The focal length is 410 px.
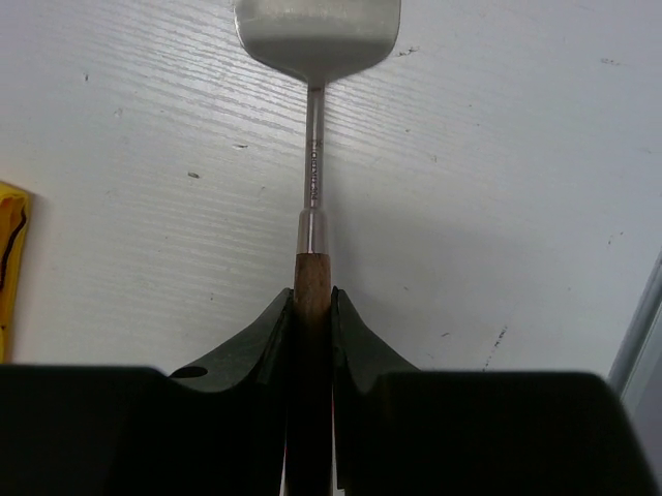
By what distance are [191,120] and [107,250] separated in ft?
0.204

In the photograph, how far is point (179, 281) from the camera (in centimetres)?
16.4

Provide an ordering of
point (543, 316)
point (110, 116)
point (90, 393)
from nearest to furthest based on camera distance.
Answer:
point (90, 393)
point (110, 116)
point (543, 316)

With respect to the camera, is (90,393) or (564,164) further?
(564,164)

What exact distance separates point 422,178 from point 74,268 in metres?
0.144

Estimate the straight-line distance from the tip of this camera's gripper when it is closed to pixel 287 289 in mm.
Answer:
11

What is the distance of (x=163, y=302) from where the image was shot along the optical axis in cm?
16.6

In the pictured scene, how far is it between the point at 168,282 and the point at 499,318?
139 mm

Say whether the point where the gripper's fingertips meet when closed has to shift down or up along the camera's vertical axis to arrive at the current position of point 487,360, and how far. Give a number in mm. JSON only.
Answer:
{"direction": "down", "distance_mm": 29}

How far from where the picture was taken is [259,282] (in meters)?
0.165

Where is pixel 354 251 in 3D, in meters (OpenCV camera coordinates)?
(0.009, -0.001, 0.164)

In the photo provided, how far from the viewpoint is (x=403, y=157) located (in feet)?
0.515

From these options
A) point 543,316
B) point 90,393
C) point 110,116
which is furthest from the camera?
point 543,316

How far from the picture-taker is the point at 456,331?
0.564 ft

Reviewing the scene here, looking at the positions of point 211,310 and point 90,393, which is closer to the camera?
point 90,393

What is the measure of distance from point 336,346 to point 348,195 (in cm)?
8.0

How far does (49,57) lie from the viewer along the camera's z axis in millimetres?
146

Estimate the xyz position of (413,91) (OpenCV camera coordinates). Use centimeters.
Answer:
(3.1, -6.1, 15.2)

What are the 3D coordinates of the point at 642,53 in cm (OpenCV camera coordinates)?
(11.8, -7.6, 15.2)

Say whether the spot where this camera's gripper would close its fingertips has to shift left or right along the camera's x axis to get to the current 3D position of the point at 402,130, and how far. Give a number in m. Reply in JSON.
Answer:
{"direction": "right", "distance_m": 0.034}

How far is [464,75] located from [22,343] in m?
0.209

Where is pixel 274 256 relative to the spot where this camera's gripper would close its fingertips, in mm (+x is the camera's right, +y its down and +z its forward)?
(-17, -16, 14)

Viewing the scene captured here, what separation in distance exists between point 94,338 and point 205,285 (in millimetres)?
53

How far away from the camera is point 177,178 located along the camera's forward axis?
156 mm

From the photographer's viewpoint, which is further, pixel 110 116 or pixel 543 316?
pixel 543 316

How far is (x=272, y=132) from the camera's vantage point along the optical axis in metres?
0.154

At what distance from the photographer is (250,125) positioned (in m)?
0.153
